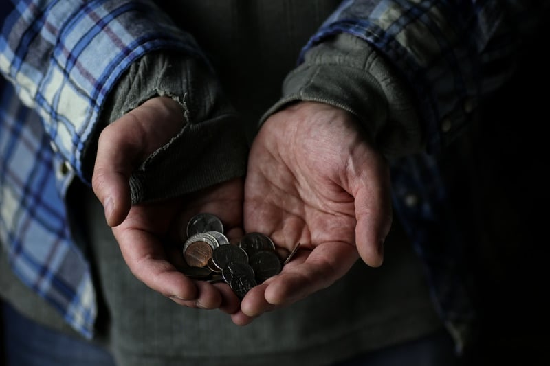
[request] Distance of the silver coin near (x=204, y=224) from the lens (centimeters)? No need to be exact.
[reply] 57 centimeters.
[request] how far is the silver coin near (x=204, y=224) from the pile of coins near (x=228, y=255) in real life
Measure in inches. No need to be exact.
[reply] Looks like 1 inch.
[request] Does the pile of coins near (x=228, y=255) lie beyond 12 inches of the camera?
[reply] Yep.
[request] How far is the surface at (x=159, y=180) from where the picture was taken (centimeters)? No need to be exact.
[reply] Approximately 56 centimeters.
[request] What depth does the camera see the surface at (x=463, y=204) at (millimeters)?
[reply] About 709 millimeters.
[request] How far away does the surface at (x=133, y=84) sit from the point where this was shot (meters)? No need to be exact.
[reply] About 0.58 meters from the camera.
